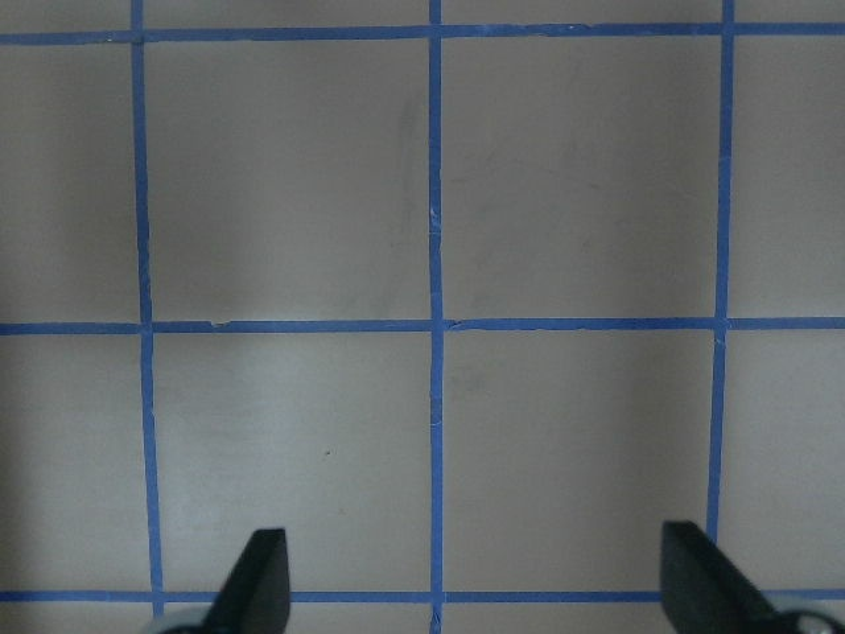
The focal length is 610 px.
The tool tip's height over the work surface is 363 mm.
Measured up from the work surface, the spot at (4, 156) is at 0 mm.
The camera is 517 mm above the work surface.
